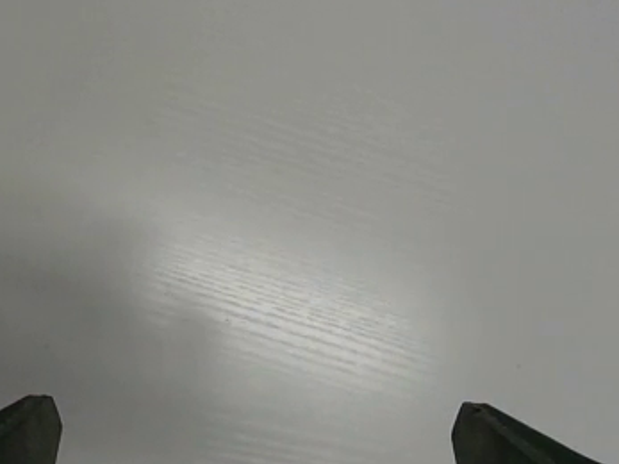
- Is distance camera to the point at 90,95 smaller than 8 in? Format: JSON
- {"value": false}
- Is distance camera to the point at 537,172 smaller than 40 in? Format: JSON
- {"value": true}
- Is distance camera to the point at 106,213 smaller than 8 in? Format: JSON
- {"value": false}
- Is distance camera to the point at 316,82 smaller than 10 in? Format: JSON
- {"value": false}
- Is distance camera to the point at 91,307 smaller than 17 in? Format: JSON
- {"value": true}
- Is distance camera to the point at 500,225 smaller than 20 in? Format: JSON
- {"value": true}
